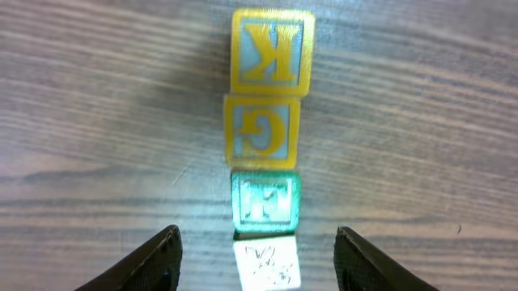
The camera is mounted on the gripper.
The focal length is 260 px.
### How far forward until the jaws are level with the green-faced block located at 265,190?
Something like 21mm.

